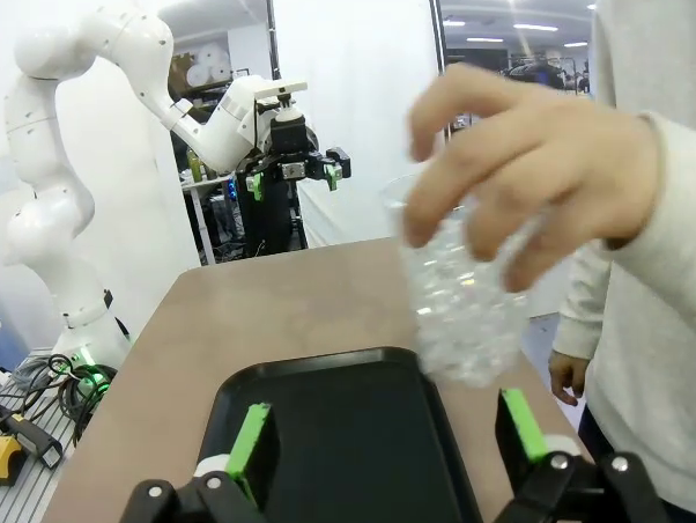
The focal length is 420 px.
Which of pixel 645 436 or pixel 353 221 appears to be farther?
pixel 353 221

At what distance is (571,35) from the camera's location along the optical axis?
4.482m

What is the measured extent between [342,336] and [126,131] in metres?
1.554

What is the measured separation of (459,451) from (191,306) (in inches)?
22.52

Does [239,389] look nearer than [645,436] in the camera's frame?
No

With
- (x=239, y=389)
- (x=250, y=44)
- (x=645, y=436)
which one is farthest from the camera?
(x=250, y=44)

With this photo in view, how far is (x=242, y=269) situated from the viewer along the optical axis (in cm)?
88.3

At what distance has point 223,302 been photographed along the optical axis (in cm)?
74.6

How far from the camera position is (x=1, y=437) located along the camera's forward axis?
0.524 meters

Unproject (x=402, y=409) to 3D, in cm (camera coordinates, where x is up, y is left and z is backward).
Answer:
(-15.5, -5.8, -42.5)

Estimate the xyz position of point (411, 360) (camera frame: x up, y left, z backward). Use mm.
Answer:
(-118, -76, -493)

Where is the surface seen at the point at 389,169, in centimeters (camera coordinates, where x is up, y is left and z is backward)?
(49.6, -22.1, -222.9)

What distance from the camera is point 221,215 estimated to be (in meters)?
4.013

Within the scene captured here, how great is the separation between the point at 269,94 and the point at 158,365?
442 millimetres

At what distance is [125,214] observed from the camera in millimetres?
1711

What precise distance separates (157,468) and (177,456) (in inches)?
1.05

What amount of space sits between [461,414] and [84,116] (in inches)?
72.69

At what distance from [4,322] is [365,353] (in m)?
2.471

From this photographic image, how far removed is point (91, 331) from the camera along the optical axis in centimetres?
74.1

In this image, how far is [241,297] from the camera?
74.7 centimetres

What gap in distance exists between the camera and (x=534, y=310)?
7.346 ft

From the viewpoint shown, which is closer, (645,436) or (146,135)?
(645,436)

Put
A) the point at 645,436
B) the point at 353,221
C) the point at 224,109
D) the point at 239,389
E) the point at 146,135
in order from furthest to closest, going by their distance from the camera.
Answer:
the point at 353,221, the point at 146,135, the point at 224,109, the point at 239,389, the point at 645,436
